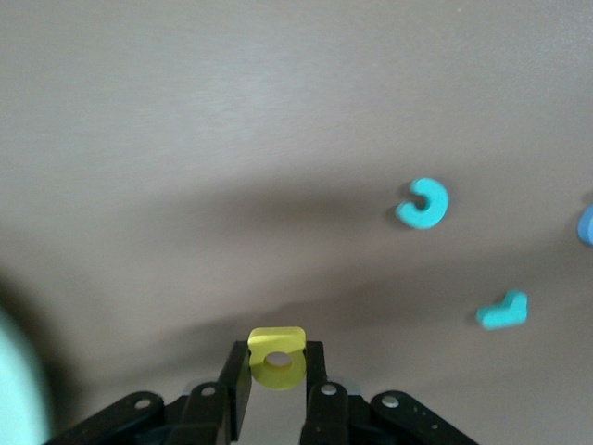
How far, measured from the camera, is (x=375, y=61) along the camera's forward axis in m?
0.172

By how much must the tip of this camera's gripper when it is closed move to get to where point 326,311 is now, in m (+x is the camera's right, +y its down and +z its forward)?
(0.025, -0.016, 0.032)

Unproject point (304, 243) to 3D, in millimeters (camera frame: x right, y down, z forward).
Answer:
(3, 9, 188)

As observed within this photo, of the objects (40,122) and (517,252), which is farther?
(517,252)

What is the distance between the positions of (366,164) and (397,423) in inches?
4.71

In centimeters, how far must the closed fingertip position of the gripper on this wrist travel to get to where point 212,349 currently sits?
5.0

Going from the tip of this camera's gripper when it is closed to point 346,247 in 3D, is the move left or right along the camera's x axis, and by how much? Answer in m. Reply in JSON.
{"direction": "right", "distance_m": 0.035}

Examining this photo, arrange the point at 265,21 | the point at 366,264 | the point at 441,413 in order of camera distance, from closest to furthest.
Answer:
the point at 265,21 → the point at 366,264 → the point at 441,413

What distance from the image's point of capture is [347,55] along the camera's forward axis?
171mm

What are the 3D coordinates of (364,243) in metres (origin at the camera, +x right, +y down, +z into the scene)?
(0.034, 0.009, 0.190)

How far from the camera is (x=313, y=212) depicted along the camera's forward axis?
0.185 metres

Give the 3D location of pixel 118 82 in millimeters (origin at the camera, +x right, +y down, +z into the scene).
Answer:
(-85, -68, 168)

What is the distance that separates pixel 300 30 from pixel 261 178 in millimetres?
72

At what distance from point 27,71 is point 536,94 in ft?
0.808

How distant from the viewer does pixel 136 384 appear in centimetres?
19.8

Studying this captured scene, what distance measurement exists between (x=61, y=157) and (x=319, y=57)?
0.133 m

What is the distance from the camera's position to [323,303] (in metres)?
0.196

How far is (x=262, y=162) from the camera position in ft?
0.587

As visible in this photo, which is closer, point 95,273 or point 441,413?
point 95,273

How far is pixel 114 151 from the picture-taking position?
0.570ft

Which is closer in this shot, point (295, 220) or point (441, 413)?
point (295, 220)

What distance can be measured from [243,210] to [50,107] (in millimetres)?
103

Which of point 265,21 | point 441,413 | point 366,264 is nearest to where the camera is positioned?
point 265,21

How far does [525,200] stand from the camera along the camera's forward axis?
191 millimetres

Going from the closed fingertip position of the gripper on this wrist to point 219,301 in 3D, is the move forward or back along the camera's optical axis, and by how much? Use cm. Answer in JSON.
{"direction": "forward", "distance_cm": 2.8}

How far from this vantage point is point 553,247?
0.197m

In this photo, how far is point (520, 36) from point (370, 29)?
2.93 inches
